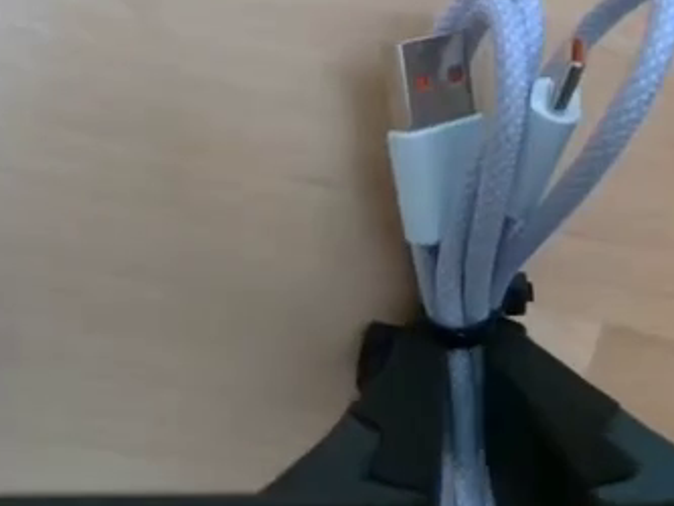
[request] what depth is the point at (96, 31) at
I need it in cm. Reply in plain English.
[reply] The range from the camera to the point at (96, 31) is 8.4cm.
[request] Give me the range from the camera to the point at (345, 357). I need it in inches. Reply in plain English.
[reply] Looking through the camera, the point at (345, 357) is about 3.9in away.
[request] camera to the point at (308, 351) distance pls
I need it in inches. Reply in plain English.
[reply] Measured from the camera, the point at (308, 351) is 3.8in away.
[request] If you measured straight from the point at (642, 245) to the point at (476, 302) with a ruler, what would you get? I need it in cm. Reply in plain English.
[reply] Between the point at (642, 245) and the point at (476, 302), the distance is 3.9cm.
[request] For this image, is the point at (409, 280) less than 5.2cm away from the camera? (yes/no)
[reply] No.
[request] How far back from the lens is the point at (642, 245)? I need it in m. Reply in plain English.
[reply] The depth of the point at (642, 245) is 0.110m.
